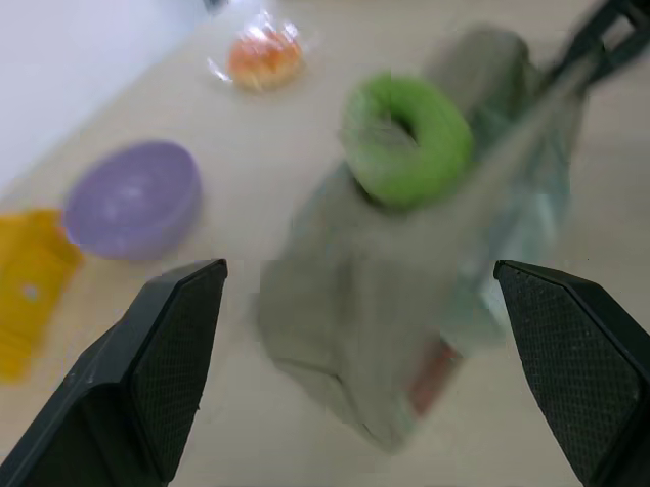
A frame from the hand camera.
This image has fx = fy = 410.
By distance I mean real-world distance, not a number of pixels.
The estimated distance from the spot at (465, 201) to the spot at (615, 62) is 0.127 metres.
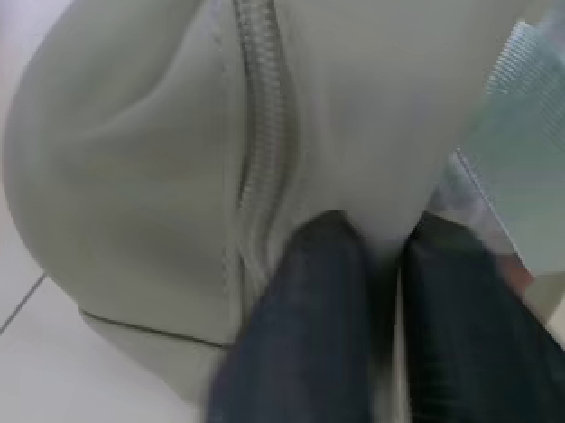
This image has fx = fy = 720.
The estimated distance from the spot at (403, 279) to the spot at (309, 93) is 0.028 metres.
